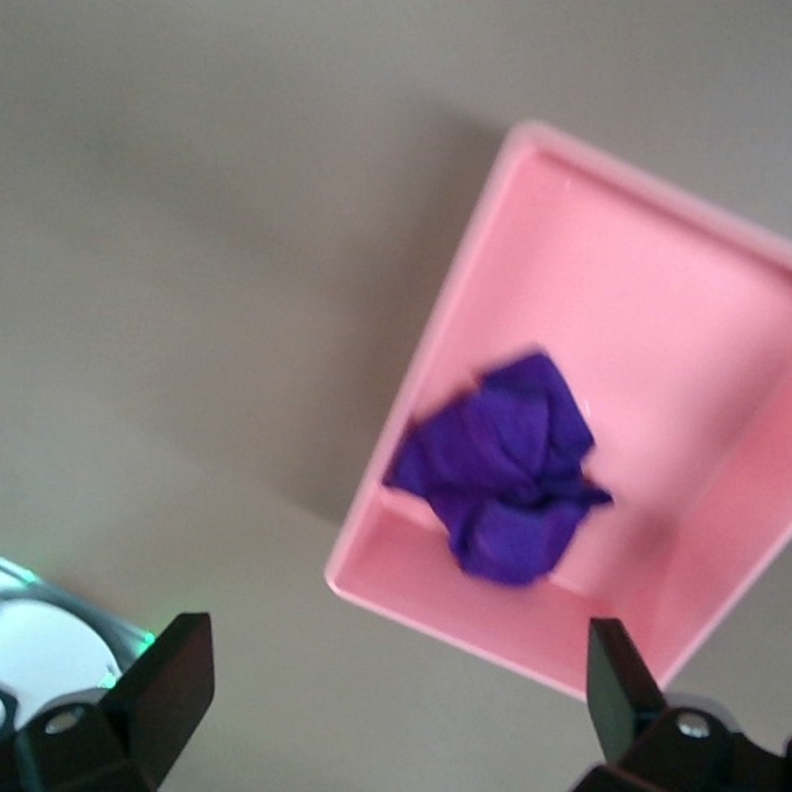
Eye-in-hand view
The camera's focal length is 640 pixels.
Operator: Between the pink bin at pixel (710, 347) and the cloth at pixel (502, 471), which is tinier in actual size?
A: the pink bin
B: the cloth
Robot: B: the cloth
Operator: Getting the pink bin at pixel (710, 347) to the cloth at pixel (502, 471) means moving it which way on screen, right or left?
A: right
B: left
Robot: B: left
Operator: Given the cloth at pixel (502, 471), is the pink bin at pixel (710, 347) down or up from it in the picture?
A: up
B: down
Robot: A: up
